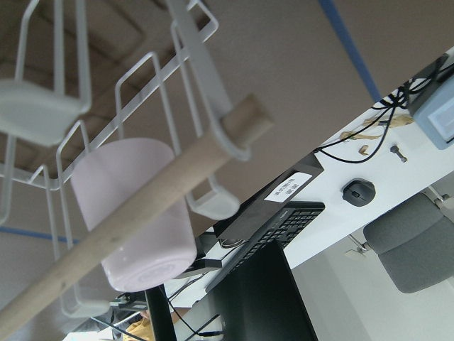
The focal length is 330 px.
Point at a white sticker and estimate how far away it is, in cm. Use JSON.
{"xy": [287, 187], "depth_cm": 57.7}
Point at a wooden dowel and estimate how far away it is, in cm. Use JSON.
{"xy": [248, 121], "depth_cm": 10.8}
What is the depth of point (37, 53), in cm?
23.7
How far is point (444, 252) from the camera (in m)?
1.72
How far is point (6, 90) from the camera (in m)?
0.09
